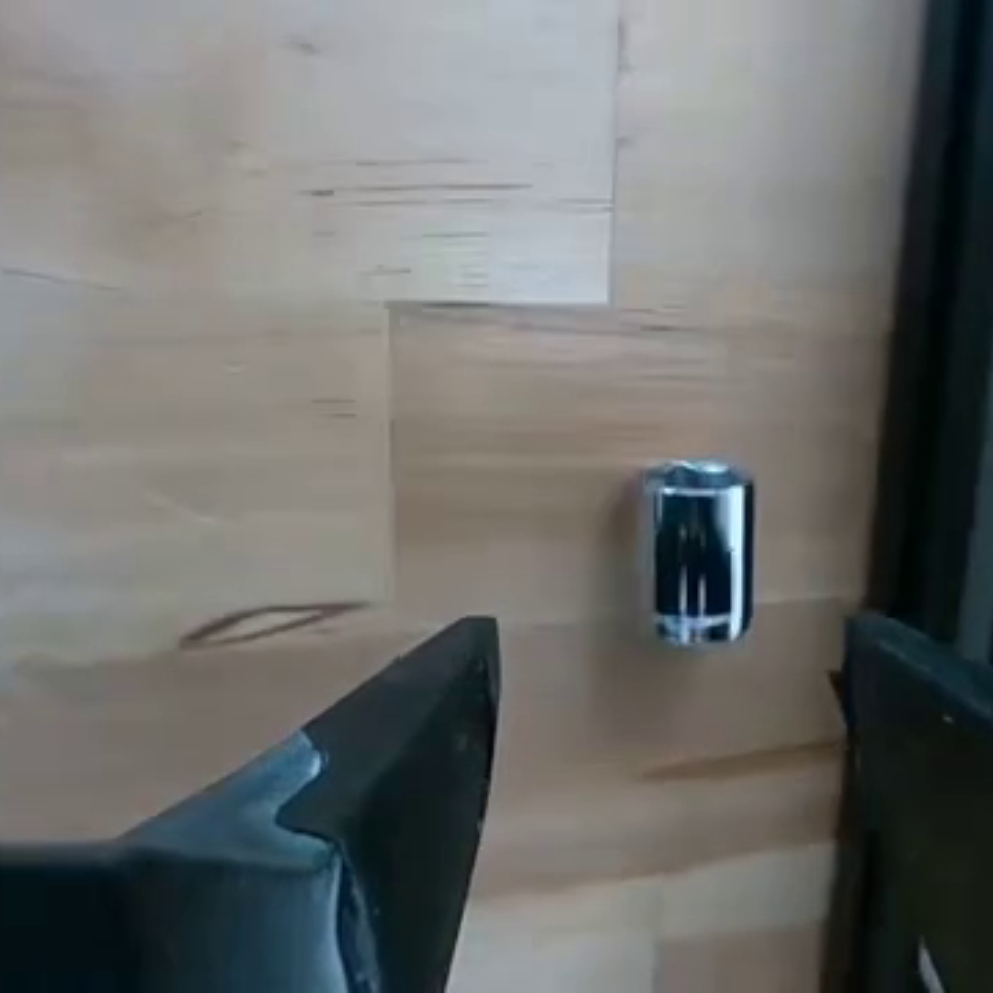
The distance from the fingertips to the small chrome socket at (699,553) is 2 cm.
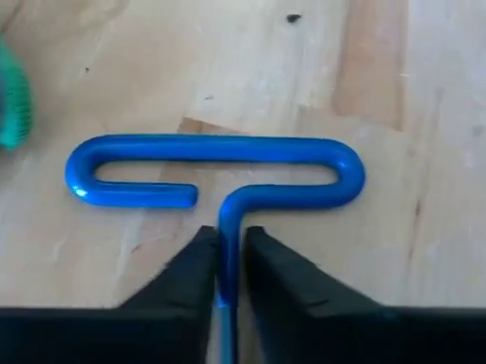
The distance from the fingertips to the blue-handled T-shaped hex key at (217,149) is 3 cm.
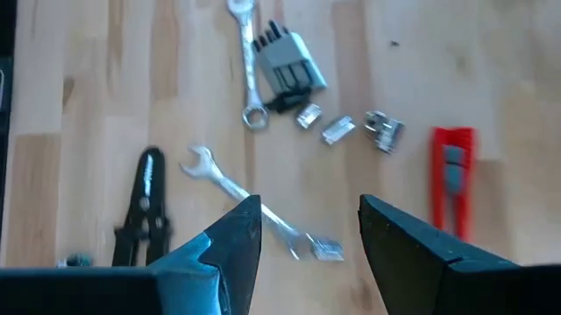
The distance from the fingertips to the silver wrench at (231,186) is 15 cm.
